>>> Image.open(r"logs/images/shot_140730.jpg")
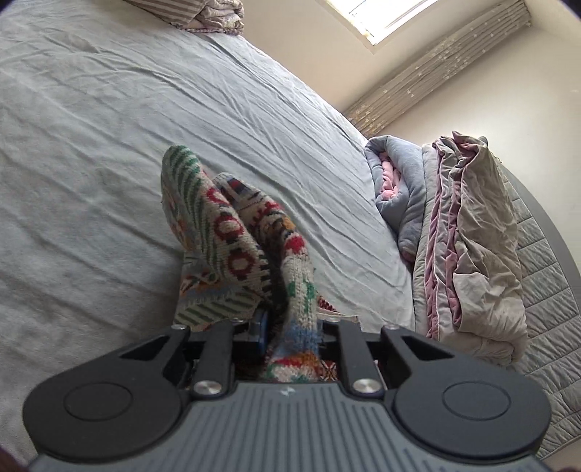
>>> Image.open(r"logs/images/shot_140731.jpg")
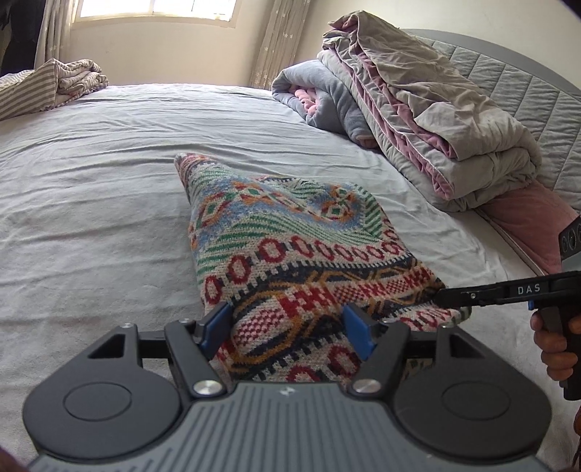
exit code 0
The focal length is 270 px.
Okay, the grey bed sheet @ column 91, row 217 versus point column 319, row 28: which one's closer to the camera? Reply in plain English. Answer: The grey bed sheet @ column 91, row 217 is the nearer one.
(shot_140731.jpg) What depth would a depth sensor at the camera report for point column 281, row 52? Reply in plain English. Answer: It's about 182.6 centimetres away.
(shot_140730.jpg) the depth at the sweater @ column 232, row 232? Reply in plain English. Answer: Roughly 13.7 centimetres.
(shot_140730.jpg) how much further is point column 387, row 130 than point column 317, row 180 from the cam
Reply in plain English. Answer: It's 146.9 centimetres farther away.
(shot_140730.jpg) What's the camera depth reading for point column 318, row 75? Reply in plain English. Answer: Roughly 188.5 centimetres from the viewpoint.
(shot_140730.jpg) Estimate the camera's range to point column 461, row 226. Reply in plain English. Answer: Depth: 66.6 centimetres.
